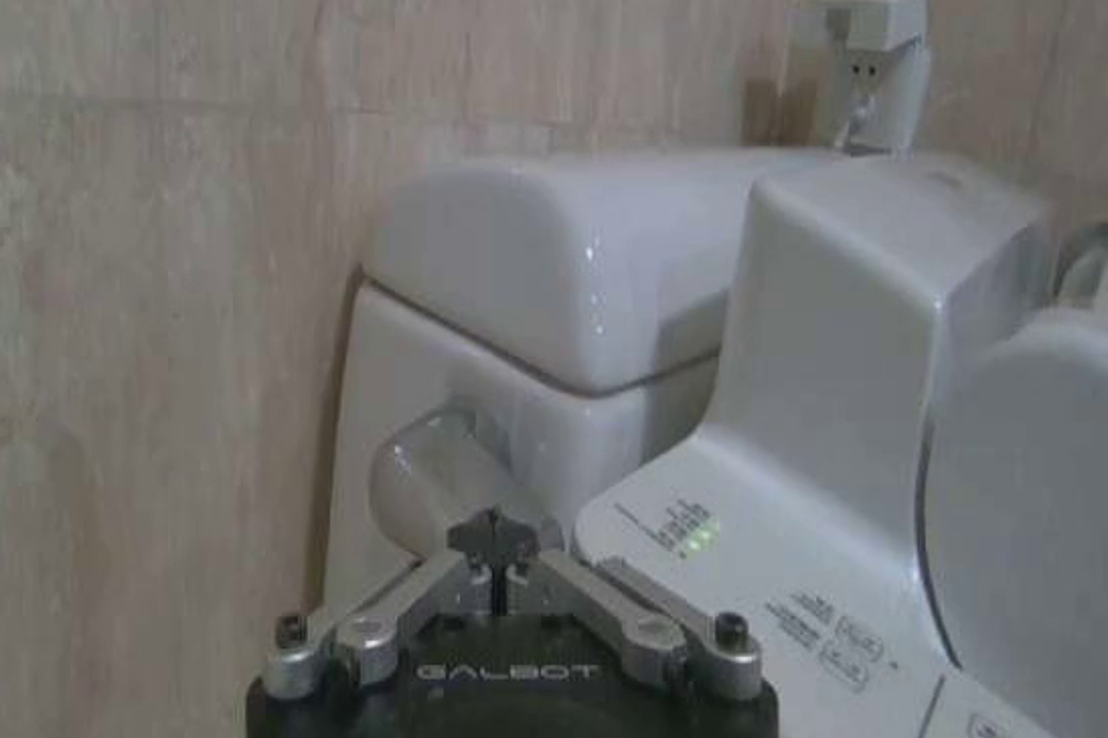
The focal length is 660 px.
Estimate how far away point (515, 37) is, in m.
0.456
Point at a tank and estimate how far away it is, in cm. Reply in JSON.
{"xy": [547, 292], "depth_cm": 27.2}
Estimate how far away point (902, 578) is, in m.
0.206
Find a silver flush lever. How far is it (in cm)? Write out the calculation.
Pixel: (440, 471)
Opposite edges: (394, 540), (508, 471)
Size in pixels = sqrt((508 - 394)^2 + (540 - 471)^2) = 133 px
Actual size: about 5.1 cm
Depth = focal length * actual size / size in pixels = 660 * 5.1 / 133 = 25.3 cm
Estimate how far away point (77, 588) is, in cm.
29.6
